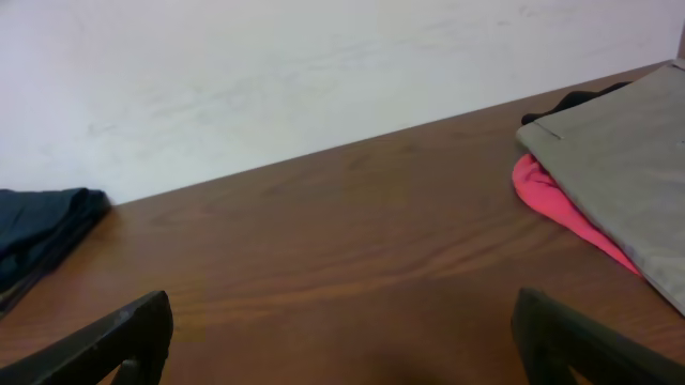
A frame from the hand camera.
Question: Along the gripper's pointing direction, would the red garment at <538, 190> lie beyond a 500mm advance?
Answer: no

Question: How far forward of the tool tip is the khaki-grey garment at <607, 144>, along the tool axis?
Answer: Something like 28.2cm.

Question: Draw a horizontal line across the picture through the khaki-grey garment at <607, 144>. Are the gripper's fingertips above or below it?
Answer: In the picture, the gripper's fingertips are below the khaki-grey garment at <607, 144>.

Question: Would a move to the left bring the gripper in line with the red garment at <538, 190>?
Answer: no

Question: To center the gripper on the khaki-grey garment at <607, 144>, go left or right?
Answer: From what I can see, right.

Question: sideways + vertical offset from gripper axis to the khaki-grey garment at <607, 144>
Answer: Move 28.2cm to the right and 3.5cm down.

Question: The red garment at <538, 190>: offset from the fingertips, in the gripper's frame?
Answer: It's 20.6cm to the right, 7.8cm down and 25.7cm forward.

